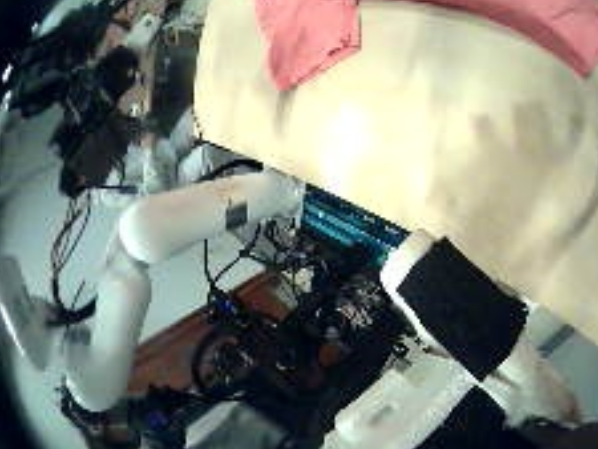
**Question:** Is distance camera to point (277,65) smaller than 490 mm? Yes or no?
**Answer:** yes

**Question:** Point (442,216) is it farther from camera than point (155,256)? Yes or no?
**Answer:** no

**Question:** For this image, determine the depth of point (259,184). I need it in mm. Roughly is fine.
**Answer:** 372 mm

